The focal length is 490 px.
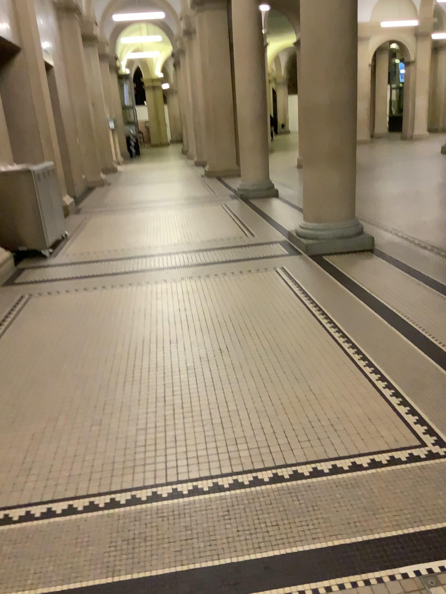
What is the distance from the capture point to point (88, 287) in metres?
4.51

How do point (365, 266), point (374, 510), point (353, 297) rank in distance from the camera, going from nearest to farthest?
1. point (374, 510)
2. point (353, 297)
3. point (365, 266)

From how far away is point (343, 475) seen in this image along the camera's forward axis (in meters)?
1.91

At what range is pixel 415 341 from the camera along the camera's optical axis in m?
2.93

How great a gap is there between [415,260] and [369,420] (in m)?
2.60

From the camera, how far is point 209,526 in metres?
1.72

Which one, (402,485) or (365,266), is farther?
(365,266)

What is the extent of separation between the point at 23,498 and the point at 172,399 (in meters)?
0.85

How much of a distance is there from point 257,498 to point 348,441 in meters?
0.51

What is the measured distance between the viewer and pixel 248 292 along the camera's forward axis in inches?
158

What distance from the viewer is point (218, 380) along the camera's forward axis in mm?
2688

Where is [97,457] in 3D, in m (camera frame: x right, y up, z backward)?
(-0.54, -0.72, -2.13)

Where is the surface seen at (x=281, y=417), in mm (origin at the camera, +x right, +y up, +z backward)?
(278, -598, -2312)

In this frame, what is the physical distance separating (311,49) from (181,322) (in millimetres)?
2971

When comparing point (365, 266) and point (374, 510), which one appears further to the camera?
point (365, 266)

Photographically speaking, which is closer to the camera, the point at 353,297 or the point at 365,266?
the point at 353,297

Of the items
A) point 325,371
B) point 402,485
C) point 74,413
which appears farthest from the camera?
point 325,371

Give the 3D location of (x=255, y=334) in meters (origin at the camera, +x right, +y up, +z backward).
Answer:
(0.22, -0.29, -3.23)

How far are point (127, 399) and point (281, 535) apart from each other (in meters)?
1.18

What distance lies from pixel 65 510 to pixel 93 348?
1474 millimetres

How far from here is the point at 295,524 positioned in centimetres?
170

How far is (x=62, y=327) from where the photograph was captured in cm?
362

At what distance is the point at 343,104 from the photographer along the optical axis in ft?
15.4
